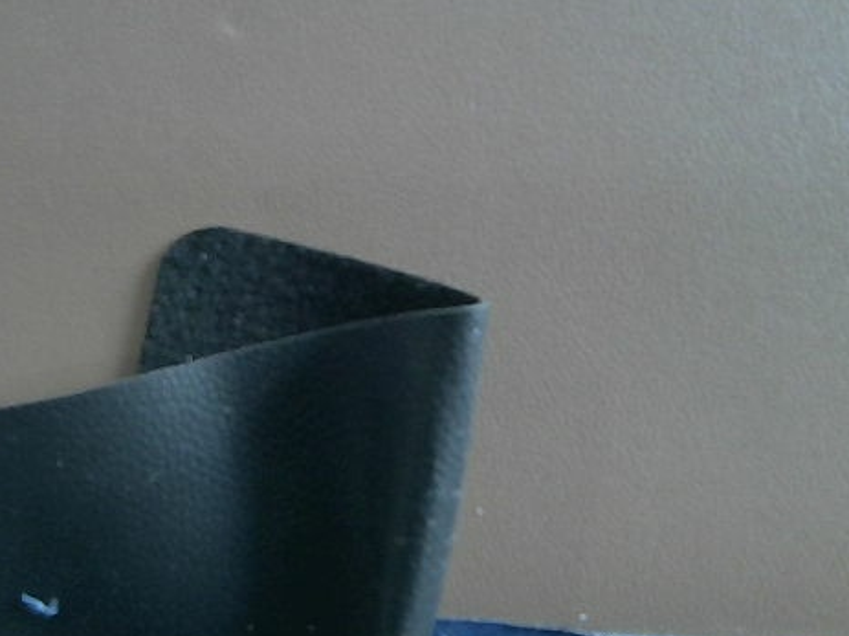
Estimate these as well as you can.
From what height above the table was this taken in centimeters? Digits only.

14.9

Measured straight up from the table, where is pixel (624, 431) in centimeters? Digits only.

0.0

